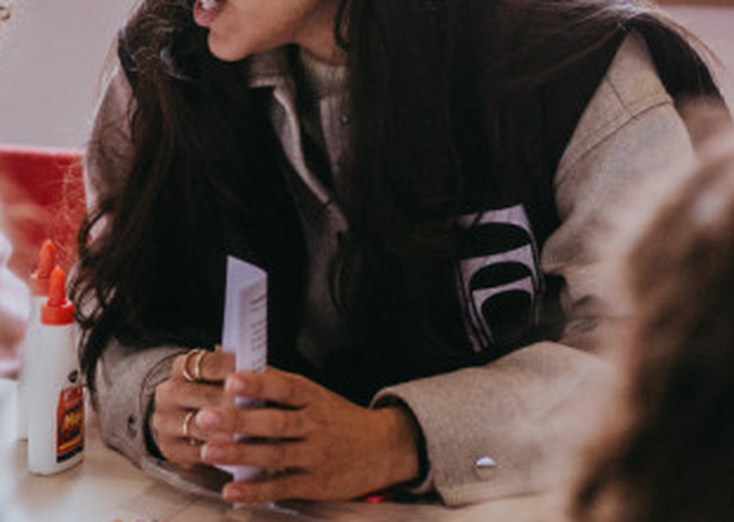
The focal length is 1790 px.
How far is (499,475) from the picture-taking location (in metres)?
1.40

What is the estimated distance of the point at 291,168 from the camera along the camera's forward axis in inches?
67.8

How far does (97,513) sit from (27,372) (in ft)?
0.57

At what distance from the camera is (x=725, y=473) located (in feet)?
2.05

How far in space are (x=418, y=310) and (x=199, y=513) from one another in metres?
0.35

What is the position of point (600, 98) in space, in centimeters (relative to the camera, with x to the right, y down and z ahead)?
(21, -15, 165)

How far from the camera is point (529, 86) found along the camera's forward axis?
164 cm

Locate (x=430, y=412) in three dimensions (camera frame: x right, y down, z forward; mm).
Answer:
(50, 119, 1414)

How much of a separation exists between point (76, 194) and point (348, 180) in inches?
18.3

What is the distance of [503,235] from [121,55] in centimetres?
45

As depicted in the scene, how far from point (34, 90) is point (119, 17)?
0.71 ft

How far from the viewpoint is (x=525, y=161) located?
165cm

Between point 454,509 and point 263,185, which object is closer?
point 454,509

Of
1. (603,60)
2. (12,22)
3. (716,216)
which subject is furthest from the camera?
(12,22)

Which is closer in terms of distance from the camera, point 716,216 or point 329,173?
point 716,216

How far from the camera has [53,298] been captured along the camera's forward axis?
57.5 inches

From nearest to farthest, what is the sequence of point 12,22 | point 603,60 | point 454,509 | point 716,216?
1. point 716,216
2. point 454,509
3. point 603,60
4. point 12,22

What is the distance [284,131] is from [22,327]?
314 mm

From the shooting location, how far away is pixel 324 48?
69.1 inches

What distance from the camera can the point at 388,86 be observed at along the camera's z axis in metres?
1.65

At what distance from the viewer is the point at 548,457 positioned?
142 cm

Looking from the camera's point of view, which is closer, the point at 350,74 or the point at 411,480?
the point at 411,480

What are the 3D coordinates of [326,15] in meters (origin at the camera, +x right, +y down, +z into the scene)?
(-0.04, -0.24, 1.74)
